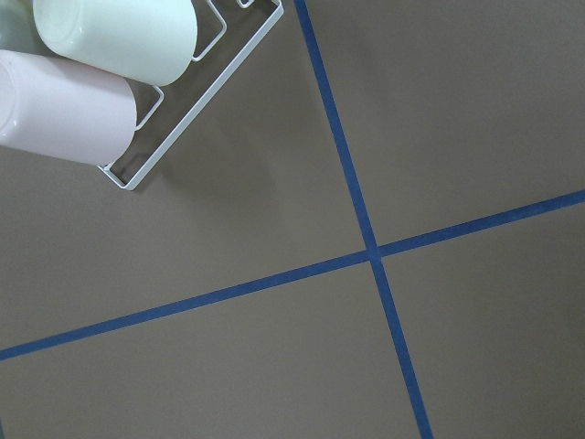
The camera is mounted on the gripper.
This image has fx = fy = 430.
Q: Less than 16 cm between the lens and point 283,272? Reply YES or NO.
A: NO.
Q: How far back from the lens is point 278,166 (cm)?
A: Its depth is about 39.1 cm.
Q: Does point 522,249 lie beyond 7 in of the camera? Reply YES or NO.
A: YES.
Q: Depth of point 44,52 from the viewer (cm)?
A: Roughly 29.1 cm.
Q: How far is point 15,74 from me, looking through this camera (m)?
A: I'd say 0.250 m.
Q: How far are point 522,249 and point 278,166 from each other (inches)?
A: 8.7 in or so.
